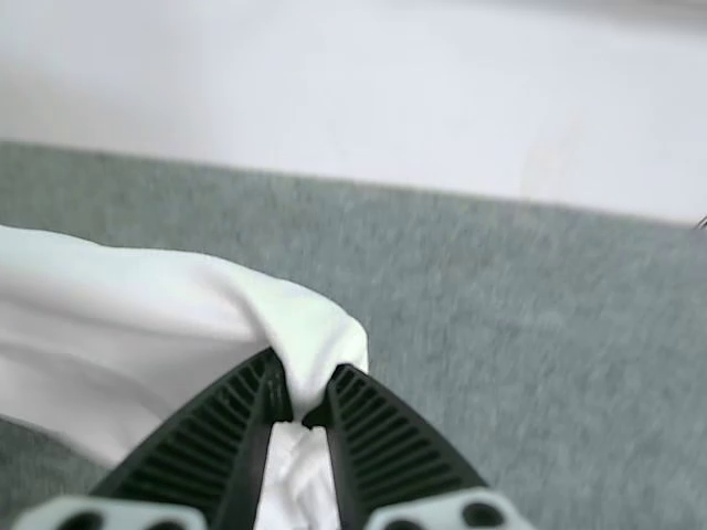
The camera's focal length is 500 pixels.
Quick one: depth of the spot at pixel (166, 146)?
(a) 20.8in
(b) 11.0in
a
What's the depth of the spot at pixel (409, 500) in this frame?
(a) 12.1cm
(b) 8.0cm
b
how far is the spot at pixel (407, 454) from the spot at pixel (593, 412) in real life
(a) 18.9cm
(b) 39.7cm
b
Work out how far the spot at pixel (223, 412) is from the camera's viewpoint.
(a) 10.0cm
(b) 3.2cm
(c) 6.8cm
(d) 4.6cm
a
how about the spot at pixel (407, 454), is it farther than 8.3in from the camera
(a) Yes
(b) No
b
